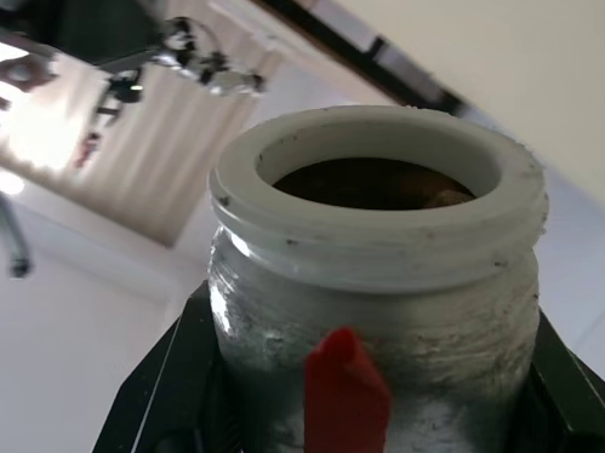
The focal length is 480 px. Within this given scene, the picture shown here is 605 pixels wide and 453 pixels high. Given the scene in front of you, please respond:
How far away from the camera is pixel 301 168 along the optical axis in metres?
0.073

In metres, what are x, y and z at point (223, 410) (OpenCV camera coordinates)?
(-0.011, 0.026, 0.067)

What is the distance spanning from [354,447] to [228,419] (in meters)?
0.020

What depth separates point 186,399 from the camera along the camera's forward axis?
6.1cm

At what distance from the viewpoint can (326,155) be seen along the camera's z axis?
2.88 inches

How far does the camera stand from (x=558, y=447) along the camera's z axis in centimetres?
5.9

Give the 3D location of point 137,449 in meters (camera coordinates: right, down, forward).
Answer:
(-0.020, 0.027, 0.057)

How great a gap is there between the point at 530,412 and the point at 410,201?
35 mm

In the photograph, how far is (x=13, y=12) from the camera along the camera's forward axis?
191mm

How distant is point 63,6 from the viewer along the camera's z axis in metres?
0.196

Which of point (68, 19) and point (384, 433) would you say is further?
point (68, 19)

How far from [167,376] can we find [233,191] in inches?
1.06

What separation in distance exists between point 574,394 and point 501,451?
0.014m

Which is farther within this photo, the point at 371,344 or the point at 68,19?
the point at 68,19

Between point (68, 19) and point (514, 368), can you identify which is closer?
point (514, 368)

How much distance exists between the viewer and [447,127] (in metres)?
0.069

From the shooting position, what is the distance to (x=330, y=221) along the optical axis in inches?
2.16

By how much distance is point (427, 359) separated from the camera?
0.056m

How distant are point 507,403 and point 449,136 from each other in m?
0.038

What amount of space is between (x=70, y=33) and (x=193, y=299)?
16.7cm

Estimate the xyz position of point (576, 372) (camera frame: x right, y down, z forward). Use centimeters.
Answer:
(3.8, 2.0, 6.4)
